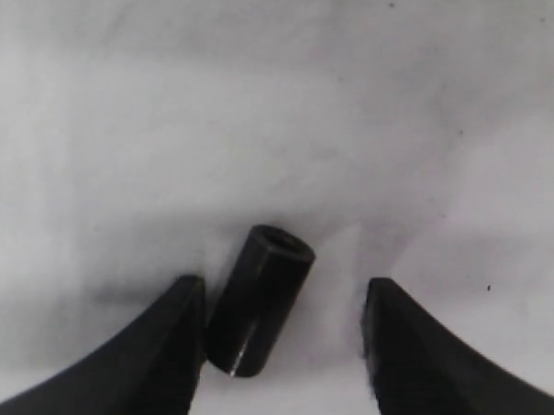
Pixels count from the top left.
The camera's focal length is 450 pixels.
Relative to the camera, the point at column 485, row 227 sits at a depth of 13.3 cm.
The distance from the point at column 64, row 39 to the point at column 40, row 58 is 0.6 cm.
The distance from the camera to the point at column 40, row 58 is 9.4 cm.
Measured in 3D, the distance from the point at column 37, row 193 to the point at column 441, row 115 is 10.0 cm.
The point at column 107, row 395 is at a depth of 6.7 cm.
